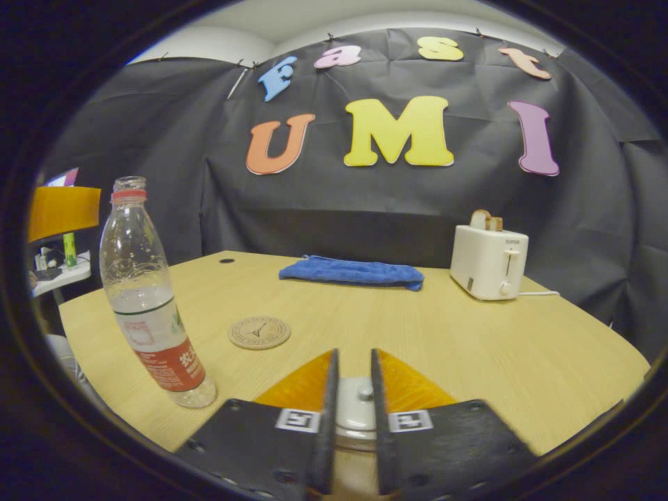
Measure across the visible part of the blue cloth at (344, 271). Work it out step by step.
True span ≈ 35.2 cm
Edges: (288, 266), (423, 278)
Apparent span = √((423 - 288)² + (278 - 266)²) = 136 px
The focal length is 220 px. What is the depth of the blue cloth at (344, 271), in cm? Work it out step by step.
Depth = focal length · true span / apparent span = 220 · 35.2 / 136 = 56.9 cm
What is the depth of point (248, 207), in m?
0.806
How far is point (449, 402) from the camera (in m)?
0.072
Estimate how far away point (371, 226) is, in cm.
68.7
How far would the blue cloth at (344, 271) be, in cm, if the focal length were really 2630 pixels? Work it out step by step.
Depth = focal length · true span / apparent span = 2630 · 35.2 / 136 = 680.7 cm
